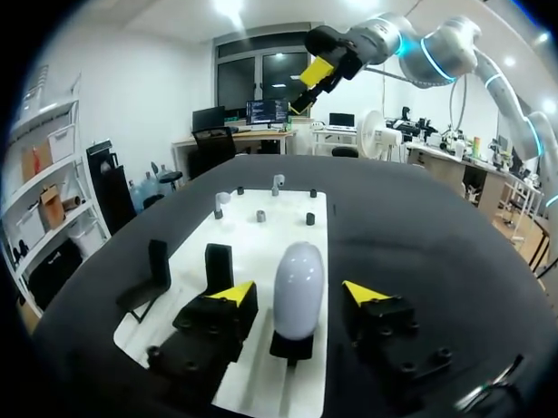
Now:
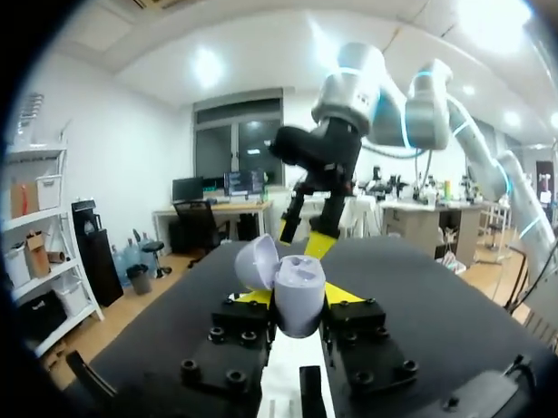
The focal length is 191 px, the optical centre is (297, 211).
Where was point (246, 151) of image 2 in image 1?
[270, 85]
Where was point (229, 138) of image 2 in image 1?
[252, 70]
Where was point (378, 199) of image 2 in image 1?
[405, 138]
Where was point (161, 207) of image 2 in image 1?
[181, 138]
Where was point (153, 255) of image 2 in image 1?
[171, 185]
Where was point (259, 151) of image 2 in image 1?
[284, 85]
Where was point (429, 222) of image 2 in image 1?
[454, 173]
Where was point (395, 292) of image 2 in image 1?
[418, 209]
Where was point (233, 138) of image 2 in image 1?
[257, 70]
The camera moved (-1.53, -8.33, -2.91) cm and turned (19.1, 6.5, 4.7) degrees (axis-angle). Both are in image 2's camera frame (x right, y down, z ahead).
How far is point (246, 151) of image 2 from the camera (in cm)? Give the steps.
Same point in image 1: (270, 85)
Lens distortion: too large to triangulate
Depth ≈ 299.9 cm
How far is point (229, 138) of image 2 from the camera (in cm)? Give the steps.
Same point in image 1: (252, 70)
Lens distortion: too large to triangulate
Depth ≈ 297.0 cm
